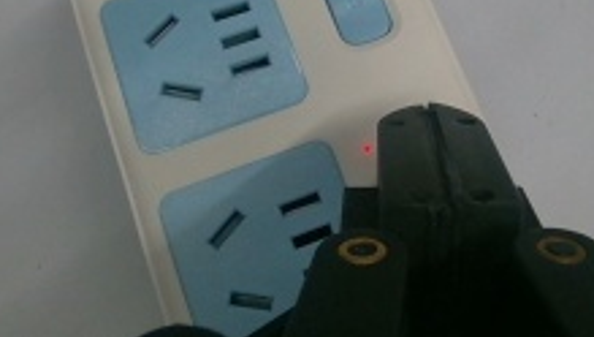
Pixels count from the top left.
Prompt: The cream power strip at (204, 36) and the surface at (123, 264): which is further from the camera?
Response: As for the cream power strip at (204, 36) and the surface at (123, 264), the farther away is the surface at (123, 264).

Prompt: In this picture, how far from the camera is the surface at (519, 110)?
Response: Looking through the camera, the surface at (519, 110) is about 14.5 cm away.

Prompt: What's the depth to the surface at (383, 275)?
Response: In camera coordinates, the surface at (383, 275) has a depth of 6.8 cm.

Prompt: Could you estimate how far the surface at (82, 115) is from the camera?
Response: The surface at (82, 115) is at a depth of 14.8 cm.

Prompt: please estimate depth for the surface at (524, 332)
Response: The surface at (524, 332) appears at a camera distance of 6.8 cm.

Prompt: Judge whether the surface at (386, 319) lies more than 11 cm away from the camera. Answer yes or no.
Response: No.

